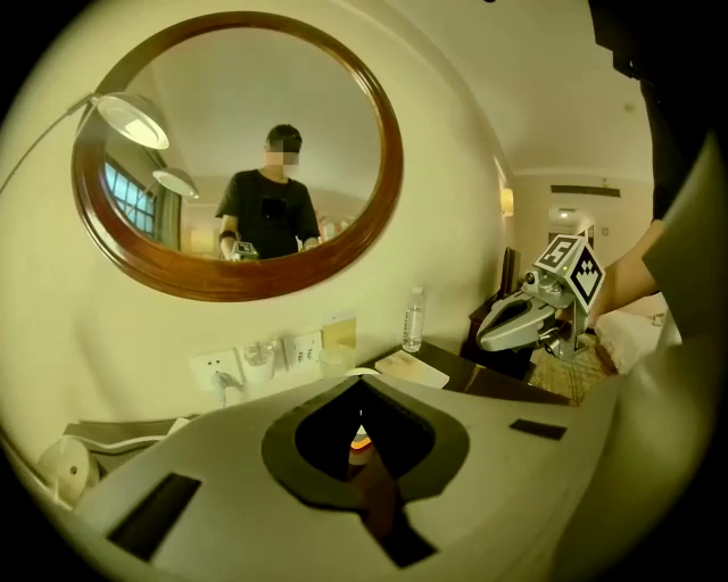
The z-distance from the camera to the spot at (x=405, y=142) is 48.2 centimeters.
For the spot at (x=331, y=163) versus the spot at (x=484, y=334), closer to the camera is the spot at (x=484, y=334).
Relative to the camera, the spot at (x=271, y=157) sits at a depth of 26.6 centimeters.
